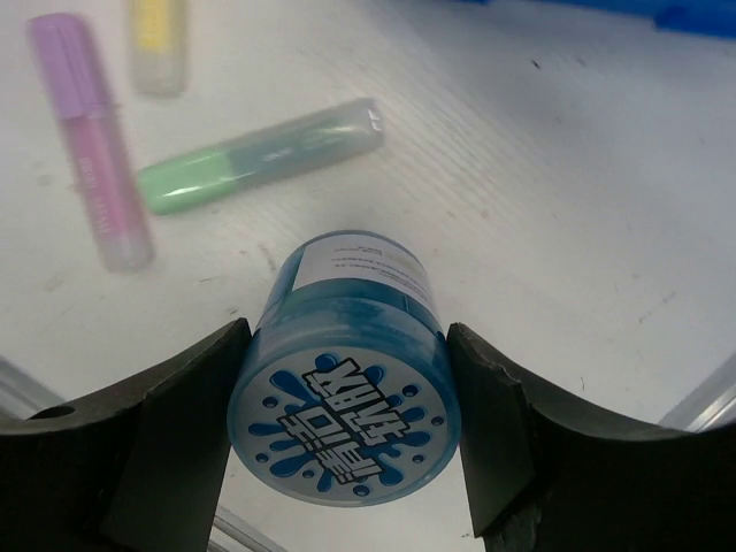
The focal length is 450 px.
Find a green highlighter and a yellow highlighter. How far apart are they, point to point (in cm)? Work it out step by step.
Green highlighter: at (311, 143), depth ~ 21.2 cm
Yellow highlighter: at (156, 20), depth ~ 19.7 cm
Difference in the image plane ~ 8.3 cm
Depth difference = 21.2 - 19.7 = 1.5 cm
Straight-line distance = sqrt(difference in the image plane**2 + depth difference**2) = sqrt(8.3**2 + 1.5**2) = 8.4 cm
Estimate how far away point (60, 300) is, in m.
0.243
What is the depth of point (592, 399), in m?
0.258
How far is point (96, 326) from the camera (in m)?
0.246
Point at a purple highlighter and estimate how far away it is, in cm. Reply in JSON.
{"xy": [60, 35], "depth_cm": 19.7}
